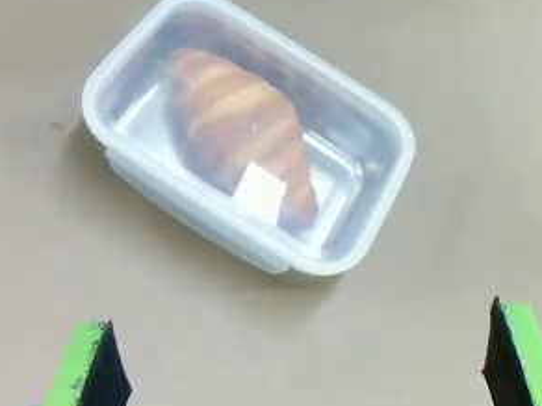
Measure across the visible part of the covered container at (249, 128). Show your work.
Physical size: about 19.5 cm
Opposite edges: (112, 51), (381, 222)
Apparent size = sqrt((381 - 112)^2 + (222 - 51)^2) = 319 px
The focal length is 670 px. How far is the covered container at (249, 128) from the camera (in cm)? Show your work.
Distance from the camera = focal length * physical size / apparent size = 670 * 19.5 / 319 = 41.0 cm
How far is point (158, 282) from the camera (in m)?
0.397
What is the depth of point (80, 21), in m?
0.469
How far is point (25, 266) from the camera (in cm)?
37.7
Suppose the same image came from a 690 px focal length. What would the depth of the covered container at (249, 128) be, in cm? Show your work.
Distance from the camera = focal length * physical size / apparent size = 690 * 19.5 / 319 = 42.2 cm
